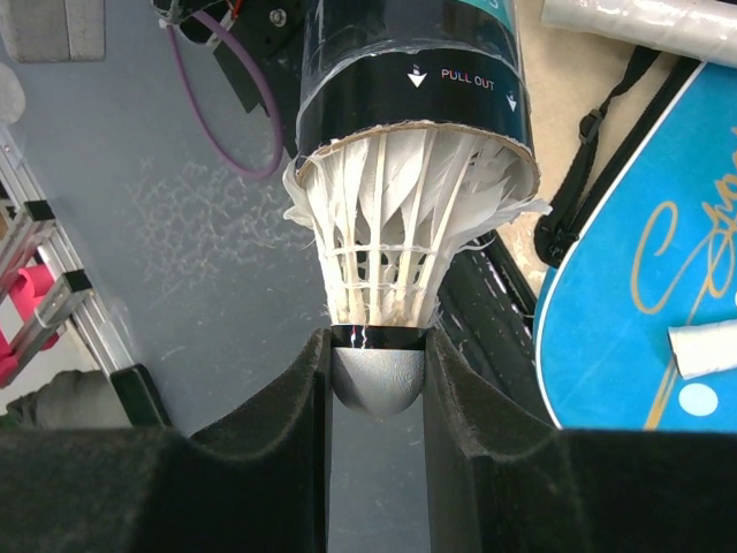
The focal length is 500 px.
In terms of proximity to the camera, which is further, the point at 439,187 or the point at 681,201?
the point at 681,201

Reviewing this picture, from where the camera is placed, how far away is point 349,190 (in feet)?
0.410

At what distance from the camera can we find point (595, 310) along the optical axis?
320 millimetres

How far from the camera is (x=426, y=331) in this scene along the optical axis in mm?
134

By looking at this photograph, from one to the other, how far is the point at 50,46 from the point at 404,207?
0.105 meters

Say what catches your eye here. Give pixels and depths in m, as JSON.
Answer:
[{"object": "white feather shuttlecock", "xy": [395, 232], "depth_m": 0.127}]

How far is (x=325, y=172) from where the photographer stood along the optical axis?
128mm

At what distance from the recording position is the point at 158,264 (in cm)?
58.4

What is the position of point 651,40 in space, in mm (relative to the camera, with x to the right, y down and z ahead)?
(148, -123, 256)

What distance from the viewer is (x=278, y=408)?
0.086m

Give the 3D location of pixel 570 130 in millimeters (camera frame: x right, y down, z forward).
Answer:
(130, -93, 317)

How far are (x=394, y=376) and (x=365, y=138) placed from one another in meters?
0.059

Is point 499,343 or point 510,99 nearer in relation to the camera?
point 510,99

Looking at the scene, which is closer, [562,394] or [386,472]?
[562,394]

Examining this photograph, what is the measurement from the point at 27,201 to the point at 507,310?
70.6 centimetres

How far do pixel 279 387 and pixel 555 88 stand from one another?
11.60 inches

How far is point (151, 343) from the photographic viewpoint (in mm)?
634

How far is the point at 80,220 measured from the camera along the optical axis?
0.653 meters
